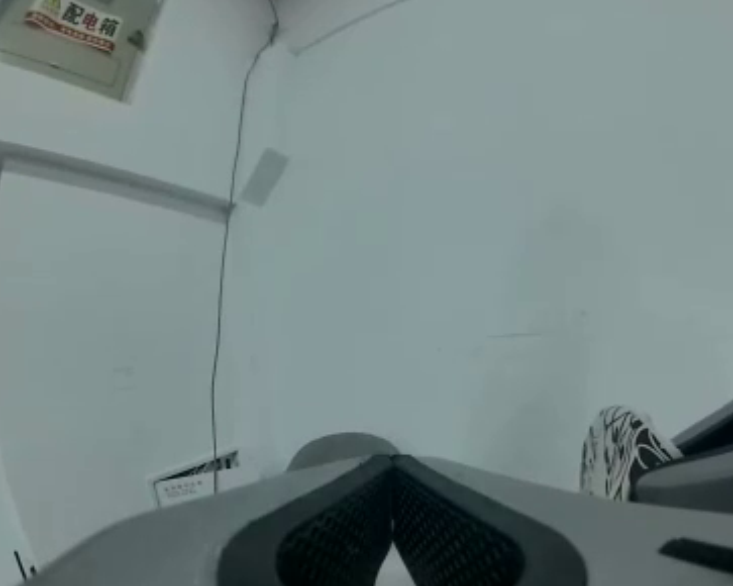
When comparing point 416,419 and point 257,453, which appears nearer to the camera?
point 416,419

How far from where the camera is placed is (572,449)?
499 millimetres

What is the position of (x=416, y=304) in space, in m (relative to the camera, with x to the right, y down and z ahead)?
(0.118, 0.026, 0.705)

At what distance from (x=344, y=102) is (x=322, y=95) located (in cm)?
11.0

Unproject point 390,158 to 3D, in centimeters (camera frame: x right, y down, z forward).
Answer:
(6.1, -35.5, 76.7)

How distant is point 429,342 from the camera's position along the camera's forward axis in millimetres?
683

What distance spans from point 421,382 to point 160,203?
32.30 inches

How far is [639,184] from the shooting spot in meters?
0.467

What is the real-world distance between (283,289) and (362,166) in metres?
0.429

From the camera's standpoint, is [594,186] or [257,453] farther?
[257,453]

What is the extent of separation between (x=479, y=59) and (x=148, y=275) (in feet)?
3.310

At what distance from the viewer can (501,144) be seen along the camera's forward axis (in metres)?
0.622

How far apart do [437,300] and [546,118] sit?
1.610 feet

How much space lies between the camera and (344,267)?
81.6 centimetres

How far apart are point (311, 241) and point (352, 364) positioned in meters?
0.372

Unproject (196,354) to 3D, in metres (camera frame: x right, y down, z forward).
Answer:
(-0.471, 0.166, 0.783)

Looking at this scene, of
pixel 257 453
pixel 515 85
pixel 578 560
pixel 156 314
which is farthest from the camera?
pixel 257 453

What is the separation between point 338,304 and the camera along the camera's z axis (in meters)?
0.817

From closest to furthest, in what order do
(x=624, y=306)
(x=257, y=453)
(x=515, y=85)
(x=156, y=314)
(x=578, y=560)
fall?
(x=578, y=560)
(x=624, y=306)
(x=515, y=85)
(x=156, y=314)
(x=257, y=453)

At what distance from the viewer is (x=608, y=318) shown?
1.611ft

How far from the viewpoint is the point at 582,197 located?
530 mm

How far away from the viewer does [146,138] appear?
25.79 inches

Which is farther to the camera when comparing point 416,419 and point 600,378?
point 416,419
